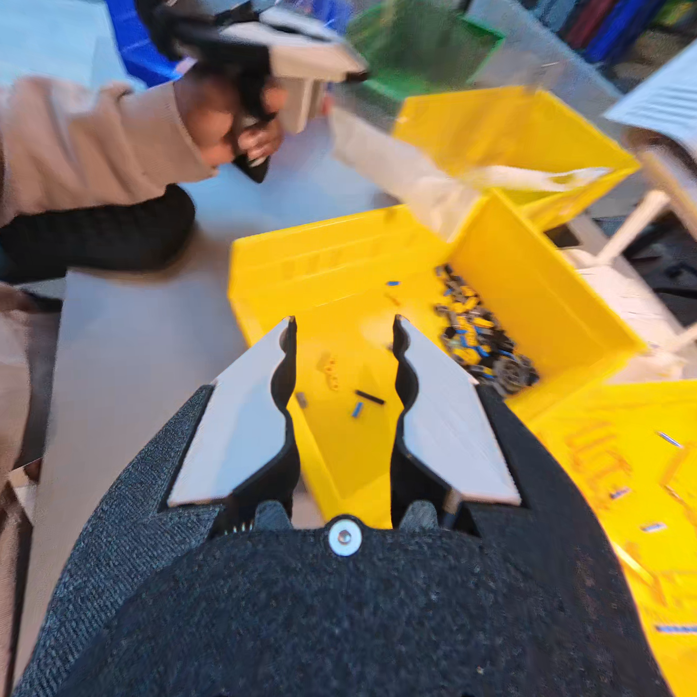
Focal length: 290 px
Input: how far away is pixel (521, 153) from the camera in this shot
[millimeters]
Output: Roughly 518 millimeters
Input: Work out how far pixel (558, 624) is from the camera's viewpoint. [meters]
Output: Roughly 0.042 meters
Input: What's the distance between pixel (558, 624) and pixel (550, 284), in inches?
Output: Roughly 12.7 inches
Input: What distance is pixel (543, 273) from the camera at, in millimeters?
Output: Roughly 296 millimeters
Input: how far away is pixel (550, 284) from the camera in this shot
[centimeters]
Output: Roughly 29.4 centimeters
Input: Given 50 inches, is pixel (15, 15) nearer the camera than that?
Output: No
